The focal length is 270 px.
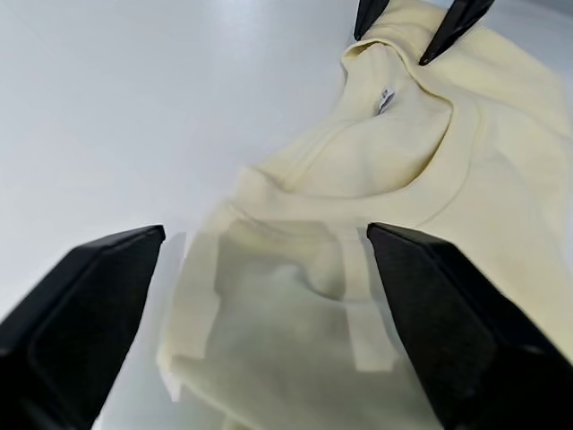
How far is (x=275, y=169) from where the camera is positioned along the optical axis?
12.9 cm

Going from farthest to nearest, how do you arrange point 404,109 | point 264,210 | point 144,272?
point 404,109 > point 264,210 > point 144,272

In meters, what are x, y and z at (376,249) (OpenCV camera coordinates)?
(0.031, 0.008, 0.093)

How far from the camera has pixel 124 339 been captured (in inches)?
2.89

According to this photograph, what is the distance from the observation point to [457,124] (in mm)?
163

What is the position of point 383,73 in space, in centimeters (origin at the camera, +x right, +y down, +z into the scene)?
(6.7, -10.5, 18.6)

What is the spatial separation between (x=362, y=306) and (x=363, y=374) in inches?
0.84

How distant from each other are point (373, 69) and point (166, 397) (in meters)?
0.21

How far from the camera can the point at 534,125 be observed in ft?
0.52

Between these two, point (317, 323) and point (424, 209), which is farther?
point (424, 209)

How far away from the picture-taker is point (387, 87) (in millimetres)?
179

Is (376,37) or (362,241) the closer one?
(362,241)

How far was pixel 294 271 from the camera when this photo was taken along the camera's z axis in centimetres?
10.1

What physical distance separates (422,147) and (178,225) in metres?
0.13

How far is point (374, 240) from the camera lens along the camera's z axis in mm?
95

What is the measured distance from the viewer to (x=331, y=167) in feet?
0.43

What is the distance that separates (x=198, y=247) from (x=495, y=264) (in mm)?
122

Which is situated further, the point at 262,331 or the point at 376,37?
the point at 376,37

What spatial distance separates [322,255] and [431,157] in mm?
91

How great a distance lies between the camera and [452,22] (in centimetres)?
18.0

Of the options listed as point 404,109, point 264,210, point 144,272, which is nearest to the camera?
point 144,272

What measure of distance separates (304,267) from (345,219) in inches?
1.19

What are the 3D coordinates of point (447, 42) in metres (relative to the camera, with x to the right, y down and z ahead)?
(0.112, -0.128, 0.188)
